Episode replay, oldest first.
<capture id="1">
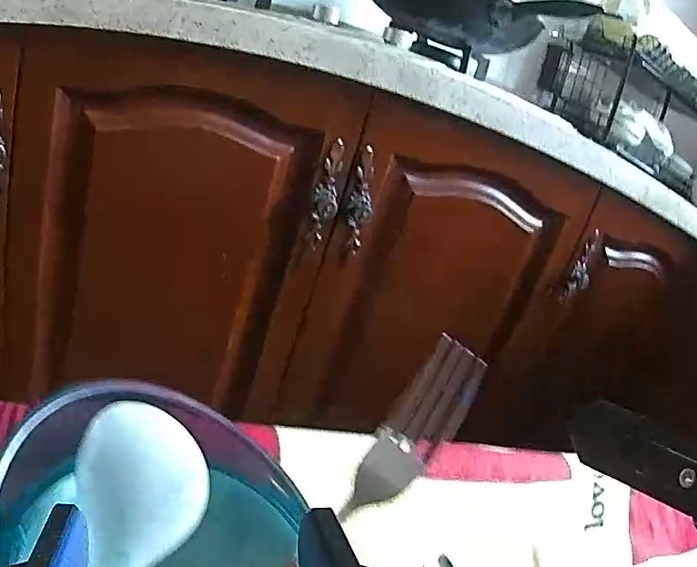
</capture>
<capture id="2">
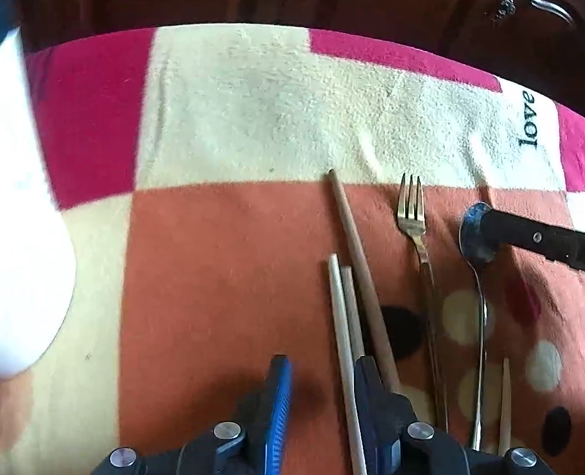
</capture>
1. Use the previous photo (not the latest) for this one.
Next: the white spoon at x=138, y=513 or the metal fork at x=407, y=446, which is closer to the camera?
The white spoon
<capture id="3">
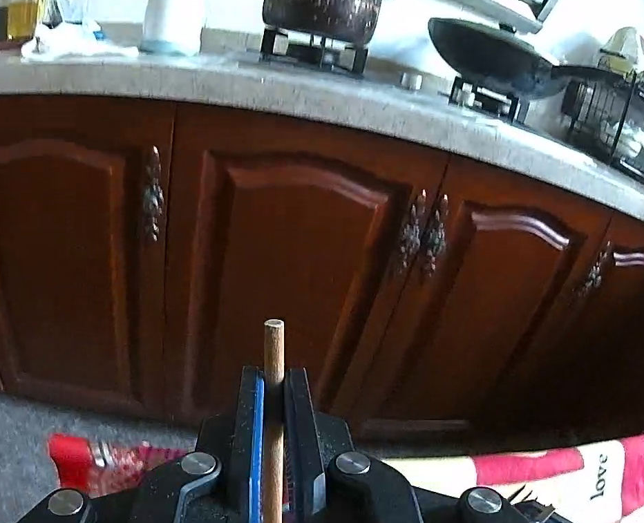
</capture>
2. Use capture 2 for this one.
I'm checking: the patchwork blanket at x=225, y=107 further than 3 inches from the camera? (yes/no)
Yes
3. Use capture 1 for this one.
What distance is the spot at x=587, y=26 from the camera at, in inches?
48.0 inches
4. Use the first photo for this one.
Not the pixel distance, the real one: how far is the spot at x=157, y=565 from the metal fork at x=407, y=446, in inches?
3.9 inches
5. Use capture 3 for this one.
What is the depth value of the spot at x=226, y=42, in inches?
37.2 inches
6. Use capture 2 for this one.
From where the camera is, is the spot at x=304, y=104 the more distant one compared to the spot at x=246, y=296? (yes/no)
Yes
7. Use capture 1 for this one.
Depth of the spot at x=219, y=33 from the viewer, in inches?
21.7 inches
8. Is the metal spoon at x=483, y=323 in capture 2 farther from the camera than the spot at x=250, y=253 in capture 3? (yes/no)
No
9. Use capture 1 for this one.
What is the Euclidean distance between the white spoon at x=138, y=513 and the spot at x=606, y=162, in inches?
31.8 inches
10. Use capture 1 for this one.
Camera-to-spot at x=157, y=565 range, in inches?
6.8 inches
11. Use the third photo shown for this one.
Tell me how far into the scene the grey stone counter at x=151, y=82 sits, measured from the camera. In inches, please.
19.3 inches
